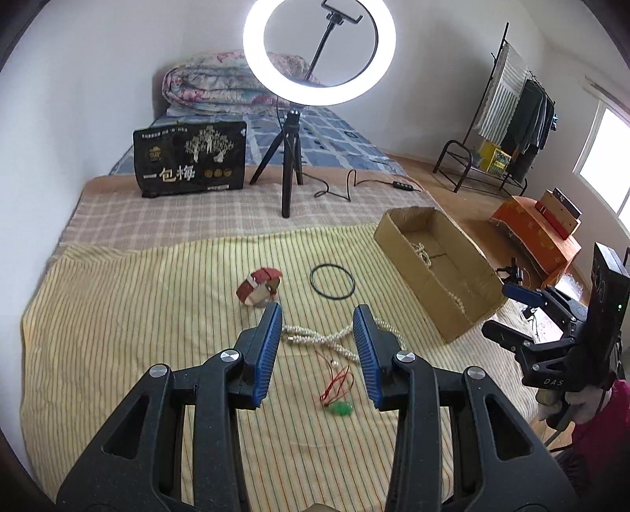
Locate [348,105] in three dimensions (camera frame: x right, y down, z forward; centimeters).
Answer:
(23.5, -103.9, 154.0)

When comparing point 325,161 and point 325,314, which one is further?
point 325,161

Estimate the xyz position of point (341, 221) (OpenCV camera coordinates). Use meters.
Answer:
(0.052, -0.054, 0.483)

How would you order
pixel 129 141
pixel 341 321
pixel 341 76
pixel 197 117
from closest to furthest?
pixel 341 321
pixel 129 141
pixel 197 117
pixel 341 76

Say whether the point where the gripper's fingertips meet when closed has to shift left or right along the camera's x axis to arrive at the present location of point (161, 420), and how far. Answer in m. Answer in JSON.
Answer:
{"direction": "left", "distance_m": 0.044}

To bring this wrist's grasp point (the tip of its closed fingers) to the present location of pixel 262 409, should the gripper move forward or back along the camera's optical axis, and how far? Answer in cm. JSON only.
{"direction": "forward", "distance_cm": 8.2}

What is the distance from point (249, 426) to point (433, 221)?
511mm

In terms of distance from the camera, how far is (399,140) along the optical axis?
1852 mm

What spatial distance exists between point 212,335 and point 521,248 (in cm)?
191.9

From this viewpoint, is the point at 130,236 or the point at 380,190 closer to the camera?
the point at 130,236

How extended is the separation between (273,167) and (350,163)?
289mm

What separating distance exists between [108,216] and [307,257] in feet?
1.315

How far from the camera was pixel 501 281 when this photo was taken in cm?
36.2

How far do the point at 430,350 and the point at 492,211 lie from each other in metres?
2.026

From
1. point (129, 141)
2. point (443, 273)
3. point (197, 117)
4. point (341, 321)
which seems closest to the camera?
point (341, 321)

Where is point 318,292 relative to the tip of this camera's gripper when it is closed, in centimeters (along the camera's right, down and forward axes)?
(0.4, 2.8, 21.2)

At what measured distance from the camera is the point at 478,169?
171.6cm

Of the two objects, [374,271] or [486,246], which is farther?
[486,246]

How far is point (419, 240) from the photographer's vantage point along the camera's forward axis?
0.485m

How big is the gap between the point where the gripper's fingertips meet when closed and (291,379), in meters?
0.165

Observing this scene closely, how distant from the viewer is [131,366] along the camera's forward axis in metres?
0.195

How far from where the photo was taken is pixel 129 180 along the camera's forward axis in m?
0.426

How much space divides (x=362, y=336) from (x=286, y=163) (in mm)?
397

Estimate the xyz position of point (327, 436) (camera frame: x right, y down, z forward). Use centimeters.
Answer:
(1.2, 20.3, 20.4)

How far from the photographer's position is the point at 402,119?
5.614 ft

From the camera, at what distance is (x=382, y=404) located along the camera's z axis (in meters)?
0.062

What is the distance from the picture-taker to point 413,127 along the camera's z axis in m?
1.780
